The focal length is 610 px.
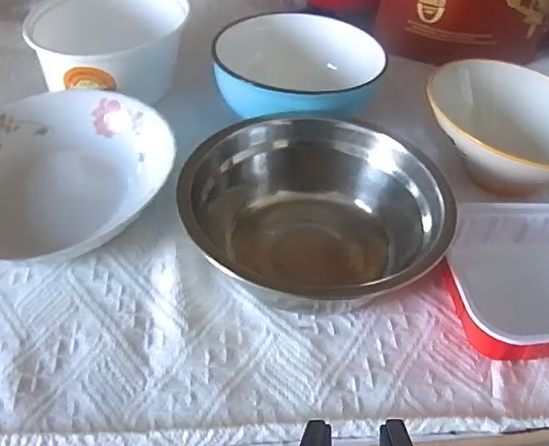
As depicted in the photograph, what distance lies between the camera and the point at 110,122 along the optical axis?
1.555ft

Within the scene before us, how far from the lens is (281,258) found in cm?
40.6

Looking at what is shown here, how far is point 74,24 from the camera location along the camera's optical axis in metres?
0.54

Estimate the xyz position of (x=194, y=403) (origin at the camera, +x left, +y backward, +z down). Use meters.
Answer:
(0.046, -0.325, 0.098)

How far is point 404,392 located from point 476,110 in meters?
0.27

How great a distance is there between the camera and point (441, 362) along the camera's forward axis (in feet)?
1.15

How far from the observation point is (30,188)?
441 mm

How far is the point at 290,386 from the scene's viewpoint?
33.5cm

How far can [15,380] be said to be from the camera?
1.081 ft

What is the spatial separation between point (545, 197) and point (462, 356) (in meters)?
0.19

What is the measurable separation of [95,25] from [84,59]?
0.12 m

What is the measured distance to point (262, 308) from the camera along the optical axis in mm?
376

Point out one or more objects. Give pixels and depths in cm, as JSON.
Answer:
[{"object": "steel bowl", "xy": [312, 209], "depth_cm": 43.6}, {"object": "white cloth", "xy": [38, 344], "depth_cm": 34.8}]

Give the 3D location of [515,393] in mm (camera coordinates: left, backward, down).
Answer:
(-141, -331, 100)

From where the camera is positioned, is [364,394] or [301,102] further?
[301,102]

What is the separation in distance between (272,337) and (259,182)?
0.12 meters

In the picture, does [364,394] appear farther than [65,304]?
No

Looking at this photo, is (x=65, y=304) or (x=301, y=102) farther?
(x=301, y=102)
